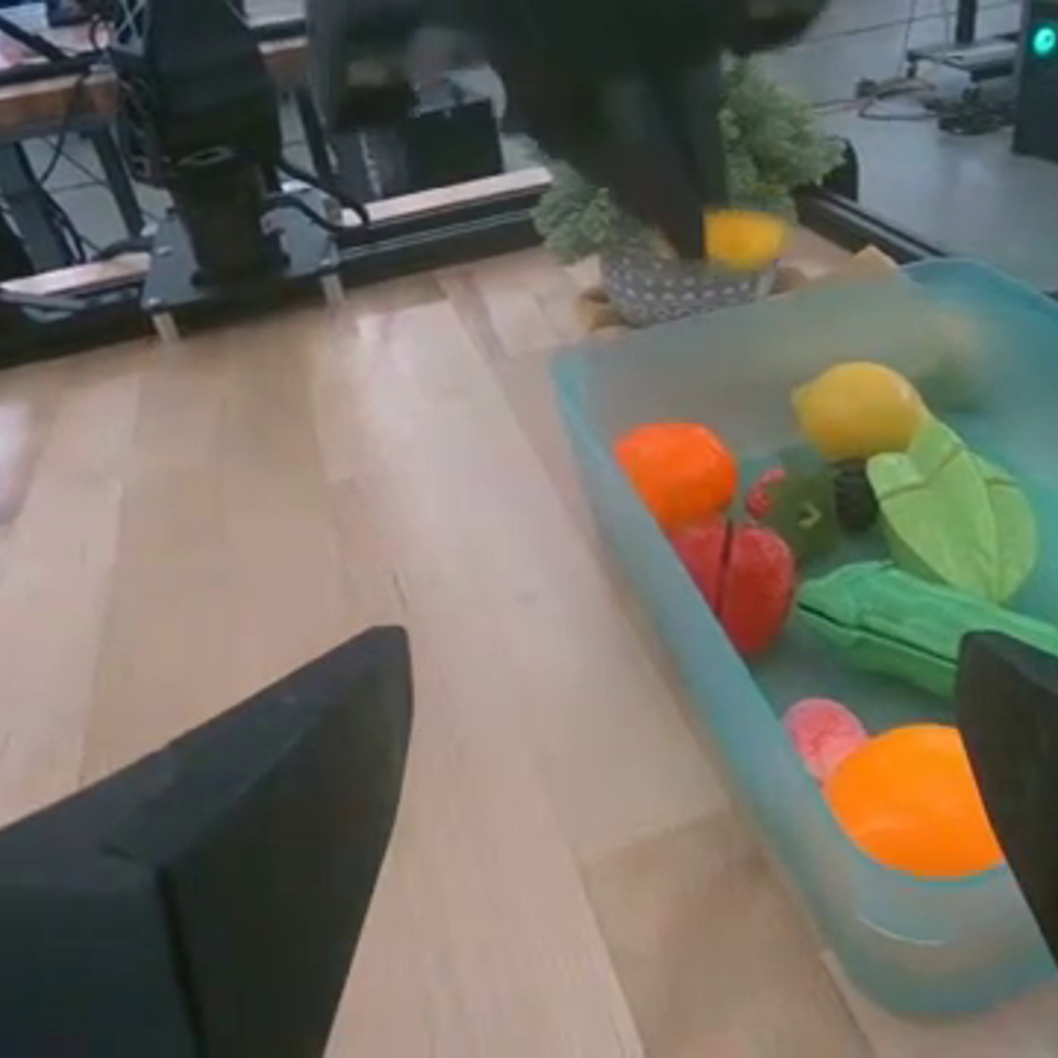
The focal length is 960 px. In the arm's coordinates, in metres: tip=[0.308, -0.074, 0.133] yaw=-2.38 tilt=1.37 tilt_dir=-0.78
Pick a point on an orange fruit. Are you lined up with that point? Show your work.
Orange fruit: at (897, 789)
Where the gripper would land if it went straight down: below the picture
Gap right in the picture: about 0.044 m
Gap up in the picture: about 0.070 m
Picture right, in the arm's axes = (cos(yaw), sin(yaw)) = (cos(-2.38), sin(-2.38)) = (-0.724, -0.690)
Picture up, in the arm's axes = (-sin(yaw), cos(yaw)) = (0.690, -0.724)
Move = gap right * picture right + gap up * picture up = 0.044 * (-0.724, -0.690) + 0.070 * (0.690, -0.724) = (0.016, -0.081) m
New position = tip + move = (0.308, -0.074) + (0.016, -0.081) = (0.324, -0.155) m
Distance to move = sqrt(0.016^2 + (-0.081)^2) = 0.083 m
Lined up (within 0.02 m)? 0.083 >= 0.02, so no
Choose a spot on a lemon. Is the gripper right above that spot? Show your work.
Lemon: at (859, 407)
Where the gripper would land if it went straight down: below the picture
Gap right in the picture: about 0.077 m
Gap up in the picture: about 0.258 m
Picture right, in the arm's axes = (cos(yaw), sin(yaw)) = (cos(-2.38), sin(-2.38)) = (-0.724, -0.690)
Picture up, in the arm's axes = (-sin(yaw), cos(yaw)) = (0.690, -0.724)
Move = gap right * picture right + gap up * picture up = 0.077 * (-0.724, -0.690) + 0.258 * (0.690, -0.724) = (0.122, -0.240) m
New position = tip + move = (0.308, -0.074) + (0.122, -0.240) = (0.430, -0.314) m
Distance to move = sqrt(0.122^2 + (-0.240)^2) = 0.269 m
Lined up (within 0.02 m)? 0.269 >= 0.02, so no
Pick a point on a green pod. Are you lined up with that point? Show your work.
Green pod: at (886, 615)
Where the gripper would land if it went straight down: below the picture
Gap right in the picture: about 0.061 m
Gap up in the picture: about 0.148 m
Picture right, in the arm's axes = (cos(yaw), sin(yaw)) = (cos(-2.38), sin(-2.38)) = (-0.724, -0.690)
Picture up, in the arm's axes = (-sin(yaw), cos(yaw)) = (0.690, -0.724)
Move = gap right * picture right + gap up * picture up = 0.061 * (-0.724, -0.690) + 0.148 * (0.690, -0.724) = (0.058, -0.149) m
New position = tip + move = (0.308, -0.074) + (0.058, -0.149) = (0.366, -0.223) m
Distance to move = sqrt(0.058^2 + (-0.149)^2) = 0.160 m
Lined up (within 0.02 m)? 0.160 >= 0.02, so no
